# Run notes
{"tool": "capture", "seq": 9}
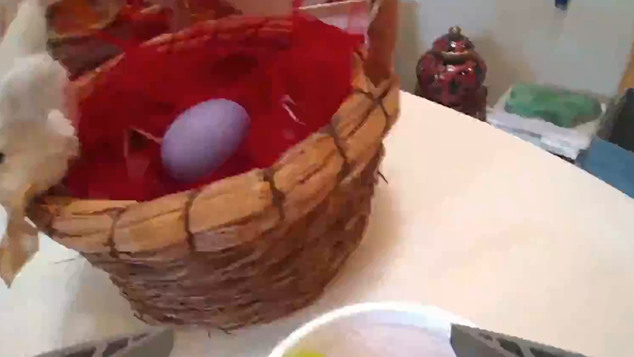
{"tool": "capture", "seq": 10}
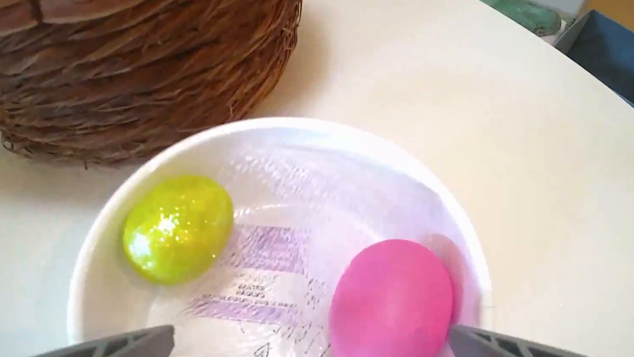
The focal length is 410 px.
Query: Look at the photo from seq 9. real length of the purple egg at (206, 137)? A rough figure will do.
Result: That's around 2 in.
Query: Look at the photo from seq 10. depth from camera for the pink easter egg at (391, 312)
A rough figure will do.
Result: It's roughly 5 in from the lens.
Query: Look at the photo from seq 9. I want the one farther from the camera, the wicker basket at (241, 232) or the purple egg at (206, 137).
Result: My answer is the purple egg.
